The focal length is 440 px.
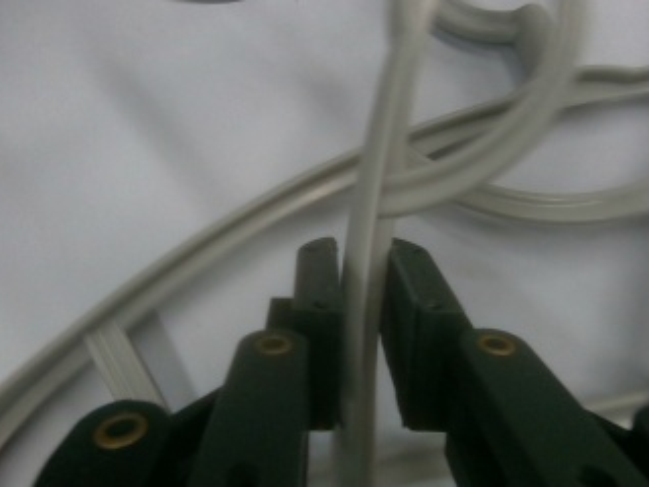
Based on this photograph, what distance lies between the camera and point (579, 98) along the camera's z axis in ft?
0.48

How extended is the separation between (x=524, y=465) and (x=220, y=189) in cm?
12.7

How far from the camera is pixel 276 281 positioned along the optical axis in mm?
142

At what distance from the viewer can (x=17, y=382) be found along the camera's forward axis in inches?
4.68

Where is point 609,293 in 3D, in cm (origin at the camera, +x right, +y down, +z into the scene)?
(8.6, 1.5, 13.4)

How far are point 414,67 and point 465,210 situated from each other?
0.05 m

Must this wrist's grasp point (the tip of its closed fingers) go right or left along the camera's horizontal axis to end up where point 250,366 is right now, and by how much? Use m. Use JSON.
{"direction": "left", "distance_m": 0.018}

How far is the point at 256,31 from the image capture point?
170 millimetres

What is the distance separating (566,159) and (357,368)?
10.7 centimetres

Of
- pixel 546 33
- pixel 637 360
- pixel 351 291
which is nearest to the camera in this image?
pixel 351 291

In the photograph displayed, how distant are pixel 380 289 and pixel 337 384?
0.03m

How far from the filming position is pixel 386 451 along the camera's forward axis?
11.6 centimetres

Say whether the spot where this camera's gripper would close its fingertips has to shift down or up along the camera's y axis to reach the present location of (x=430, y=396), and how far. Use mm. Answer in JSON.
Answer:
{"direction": "down", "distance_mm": 20}

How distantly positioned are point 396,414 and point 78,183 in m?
0.13

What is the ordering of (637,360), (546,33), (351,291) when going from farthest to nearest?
1. (546,33)
2. (637,360)
3. (351,291)

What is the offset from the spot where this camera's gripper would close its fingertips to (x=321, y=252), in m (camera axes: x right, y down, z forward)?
(-0.008, -0.004, -0.015)

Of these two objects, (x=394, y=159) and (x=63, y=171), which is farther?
(x=63, y=171)

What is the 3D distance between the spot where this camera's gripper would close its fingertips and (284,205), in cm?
3.7

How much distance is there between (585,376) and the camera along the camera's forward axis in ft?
0.42

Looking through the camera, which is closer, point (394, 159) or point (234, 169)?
point (394, 159)

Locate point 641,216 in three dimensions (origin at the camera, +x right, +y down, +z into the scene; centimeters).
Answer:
(10.0, -0.9, 13.9)

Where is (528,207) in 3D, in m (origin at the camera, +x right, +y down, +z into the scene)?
(0.061, -0.011, 0.133)

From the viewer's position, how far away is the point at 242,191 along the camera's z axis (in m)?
0.15

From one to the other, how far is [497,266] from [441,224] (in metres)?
0.02

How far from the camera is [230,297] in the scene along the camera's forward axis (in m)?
0.14

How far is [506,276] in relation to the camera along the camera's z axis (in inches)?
5.41
